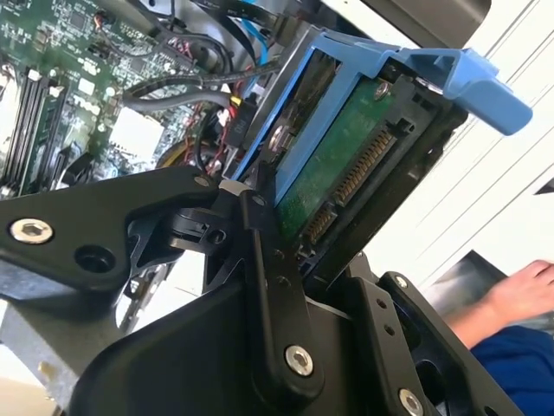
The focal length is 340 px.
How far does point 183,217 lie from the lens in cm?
10.2

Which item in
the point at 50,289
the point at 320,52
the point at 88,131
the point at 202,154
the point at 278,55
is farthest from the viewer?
the point at 88,131

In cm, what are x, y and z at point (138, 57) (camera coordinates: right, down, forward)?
(-12.9, -14.0, 32.0)

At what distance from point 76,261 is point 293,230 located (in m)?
0.064

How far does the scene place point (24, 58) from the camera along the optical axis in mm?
322

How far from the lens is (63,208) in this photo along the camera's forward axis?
0.240ft

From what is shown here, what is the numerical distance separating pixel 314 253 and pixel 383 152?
0.037m

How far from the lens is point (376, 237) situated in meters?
0.452

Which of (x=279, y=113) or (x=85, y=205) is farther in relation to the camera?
(x=279, y=113)

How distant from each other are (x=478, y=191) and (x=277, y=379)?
43.7cm

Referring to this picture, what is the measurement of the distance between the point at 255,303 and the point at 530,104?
1.366 feet

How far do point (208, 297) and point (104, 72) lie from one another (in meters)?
0.328

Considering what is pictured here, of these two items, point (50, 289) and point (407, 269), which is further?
point (407, 269)

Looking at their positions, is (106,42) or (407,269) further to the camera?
(407,269)

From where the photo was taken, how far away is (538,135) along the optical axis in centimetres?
37.8

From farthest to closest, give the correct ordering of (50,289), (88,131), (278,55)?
(88,131) → (278,55) → (50,289)

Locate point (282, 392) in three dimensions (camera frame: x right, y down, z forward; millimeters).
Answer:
(1, 33, 60)

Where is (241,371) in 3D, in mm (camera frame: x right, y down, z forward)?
(-7, 32, 66)

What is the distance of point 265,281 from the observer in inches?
3.17

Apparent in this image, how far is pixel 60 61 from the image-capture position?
1.060 feet

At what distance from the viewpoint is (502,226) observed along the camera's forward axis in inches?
21.56

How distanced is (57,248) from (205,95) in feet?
0.366

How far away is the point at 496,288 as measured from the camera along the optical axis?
63.6cm
